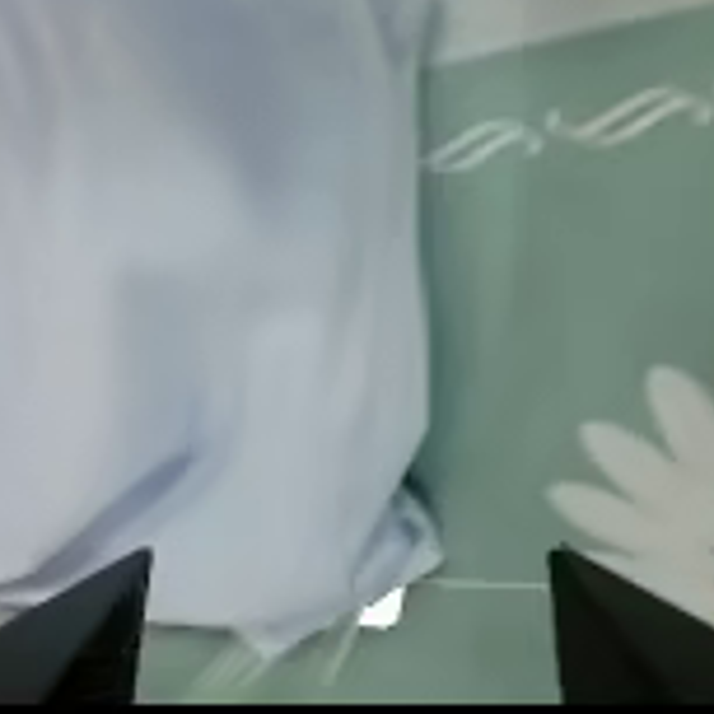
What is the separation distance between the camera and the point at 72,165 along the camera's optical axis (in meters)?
0.284

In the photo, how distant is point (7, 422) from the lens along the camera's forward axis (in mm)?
337

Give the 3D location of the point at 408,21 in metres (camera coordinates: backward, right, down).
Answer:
(-0.230, 0.011, -0.072)

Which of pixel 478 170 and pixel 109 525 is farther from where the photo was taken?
pixel 109 525

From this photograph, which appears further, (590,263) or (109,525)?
(109,525)

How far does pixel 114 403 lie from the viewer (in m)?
0.310

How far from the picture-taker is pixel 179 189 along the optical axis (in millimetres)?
272

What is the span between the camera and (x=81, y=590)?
0.171m

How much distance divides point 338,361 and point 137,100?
82mm

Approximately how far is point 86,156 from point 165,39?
0.137 ft

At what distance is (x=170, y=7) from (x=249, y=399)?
0.100 m

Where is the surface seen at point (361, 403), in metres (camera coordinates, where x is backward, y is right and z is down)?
(-0.269, 0.001, 0.012)

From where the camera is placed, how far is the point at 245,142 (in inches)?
10.16

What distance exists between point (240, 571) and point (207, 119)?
13.1 centimetres

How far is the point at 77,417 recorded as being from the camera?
32.0cm

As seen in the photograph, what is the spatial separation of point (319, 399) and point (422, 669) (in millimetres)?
82

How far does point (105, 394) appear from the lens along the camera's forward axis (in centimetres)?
31.1

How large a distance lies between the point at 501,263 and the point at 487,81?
1.55 inches

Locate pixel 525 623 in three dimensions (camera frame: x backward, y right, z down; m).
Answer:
(-0.270, 0.042, 0.067)

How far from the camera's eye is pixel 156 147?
27.0cm
